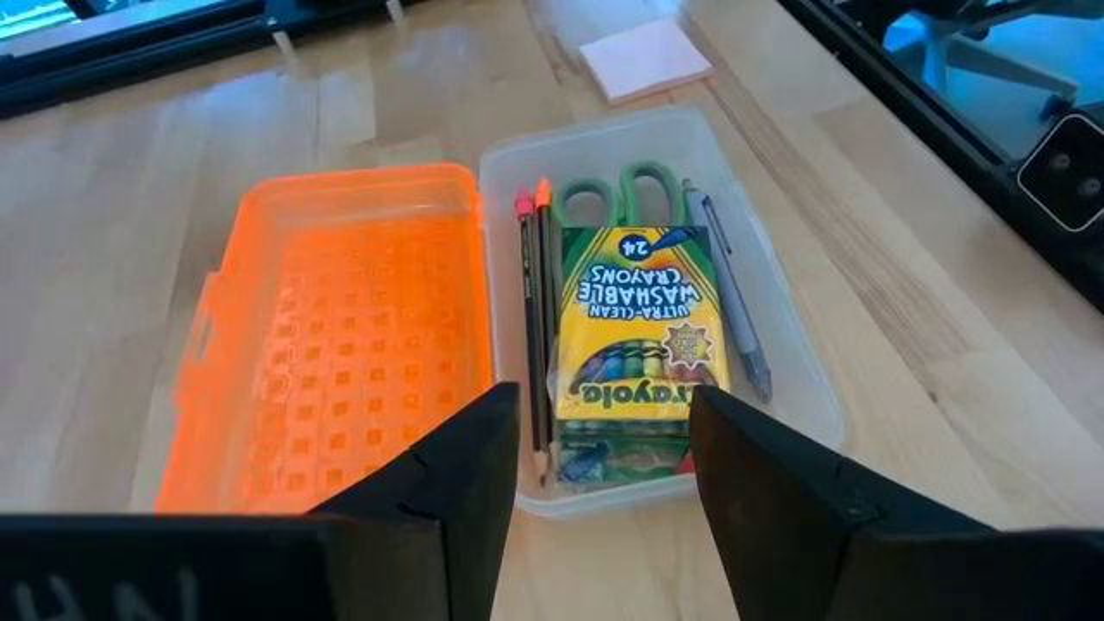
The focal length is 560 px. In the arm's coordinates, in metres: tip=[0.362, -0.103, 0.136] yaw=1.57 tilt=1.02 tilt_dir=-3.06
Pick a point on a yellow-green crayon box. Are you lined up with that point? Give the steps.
Yellow-green crayon box: at (642, 326)
Where the gripper would land, going straight down: (634, 582)
Error right in the image ≈ 0.013 m
Error up in the image ≈ 0.093 m
Image right, in the arm's axes = (cos(yaw), sin(yaw)) = (cos(1.57), sin(1.57)) = (0.001, 1.000)
Image up, in the arm's axes = (-sin(yaw), cos(yaw)) = (-1.000, 0.001)
Move = error right × image right + error up × image up = 0.013 × (0.001, 1.000) + 0.093 × (-1.000, 0.001) = (-0.093, 0.013) m
New position = tip + move = (0.362, -0.103) + (-0.093, 0.013) = (0.269, -0.090) m
Distance to move = √((-0.093)² + 0.013²) = 0.094 m
Lined up (within 0.02 m)? 0.094 ≥ 0.02, so no
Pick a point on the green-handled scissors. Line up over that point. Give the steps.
Green-handled scissors: at (623, 200)
Where the gripper would land, going straight down: (634, 582)
Error right in the image ≈ 0.012 m
Error up in the image ≈ 0.201 m
Image right, in the arm's axes = (cos(yaw), sin(yaw)) = (cos(1.57), sin(1.57)) = (0.001, 1.000)
Image up, in the arm's axes = (-sin(yaw), cos(yaw)) = (-1.000, 0.001)
Move = error right × image right + error up × image up = 0.012 × (0.001, 1.000) + 0.201 × (-1.000, 0.001) = (-0.201, 0.012) m
New position = tip + move = (0.362, -0.103) + (-0.201, 0.012) = (0.161, -0.091) m
Distance to move = √((-0.201)² + 0.012²) = 0.201 m
Lined up before moving (within 0.02 m)? 0.201 ≥ 0.02, so no
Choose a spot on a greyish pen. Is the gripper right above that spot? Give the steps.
Greyish pen: at (699, 206)
Where the gripper would land, going straight down: (634, 582)
Error right in the image ≈ 0.054 m
Error up in the image ≈ 0.189 m
Image right, in the arm's axes = (cos(yaw), sin(yaw)) = (cos(1.57), sin(1.57)) = (0.001, 1.000)
Image up, in the arm's axes = (-sin(yaw), cos(yaw)) = (-1.000, 0.001)
Move = error right × image right + error up × image up = 0.054 × (0.001, 1.000) + 0.189 × (-1.000, 0.001) = (-0.189, 0.054) m
New position = tip + move = (0.362, -0.103) + (-0.189, 0.054) = (0.173, -0.049) m
Distance to move = √((-0.189)² + 0.054²) = 0.197 m
Lined up (within 0.02 m)? 0.197 ≥ 0.02, so no
